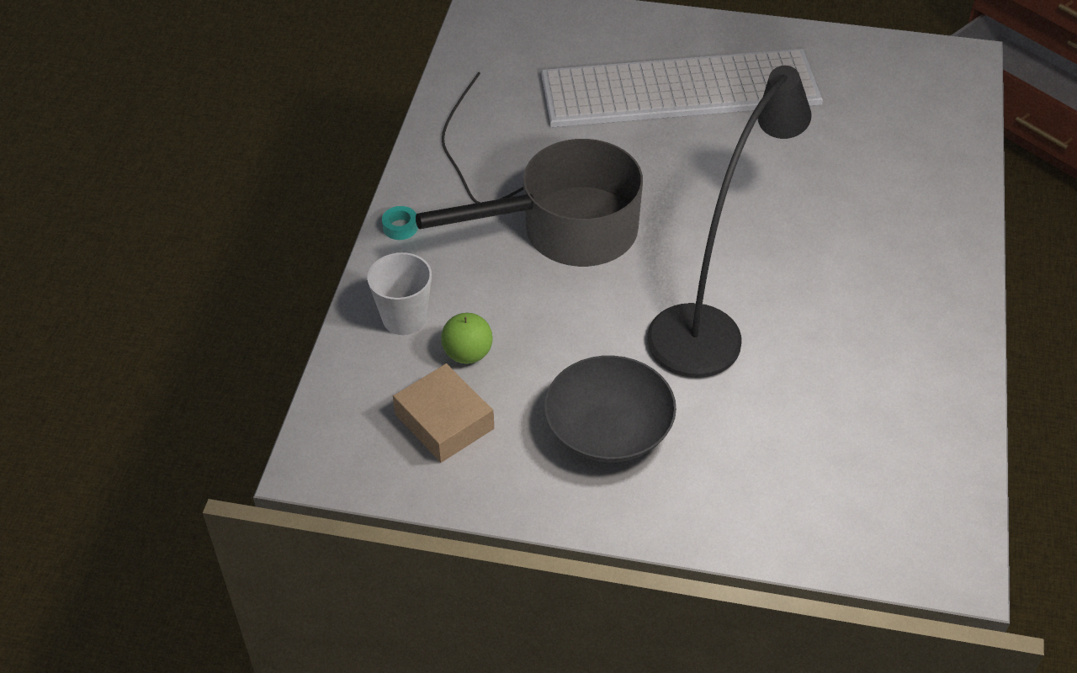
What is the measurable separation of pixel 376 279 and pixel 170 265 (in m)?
1.53

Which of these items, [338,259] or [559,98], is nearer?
[559,98]

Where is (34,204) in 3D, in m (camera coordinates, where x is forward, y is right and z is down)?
(3.500, -1.216, -0.320)

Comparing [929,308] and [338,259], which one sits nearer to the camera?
[929,308]

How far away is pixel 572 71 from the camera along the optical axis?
2.34m

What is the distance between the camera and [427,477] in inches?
72.26

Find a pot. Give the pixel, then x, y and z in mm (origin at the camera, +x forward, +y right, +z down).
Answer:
(570,193), at (2170, 47, -215)

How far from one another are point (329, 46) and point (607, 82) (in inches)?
68.68

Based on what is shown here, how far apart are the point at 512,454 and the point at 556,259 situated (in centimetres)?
34.7

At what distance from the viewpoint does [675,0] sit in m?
4.01

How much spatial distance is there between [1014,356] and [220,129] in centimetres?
199.6

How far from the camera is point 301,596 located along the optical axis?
1779 millimetres

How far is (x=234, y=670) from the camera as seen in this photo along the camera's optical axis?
8.785 feet

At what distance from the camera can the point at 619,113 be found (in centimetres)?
227.2

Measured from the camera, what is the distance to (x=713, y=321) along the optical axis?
198.0 cm

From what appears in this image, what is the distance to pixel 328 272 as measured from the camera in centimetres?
334.0

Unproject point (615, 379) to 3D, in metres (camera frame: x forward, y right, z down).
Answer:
(1.911, 0.102, 0.057)

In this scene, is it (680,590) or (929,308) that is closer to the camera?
(680,590)

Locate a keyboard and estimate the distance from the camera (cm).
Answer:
(667, 87), 230.8 cm
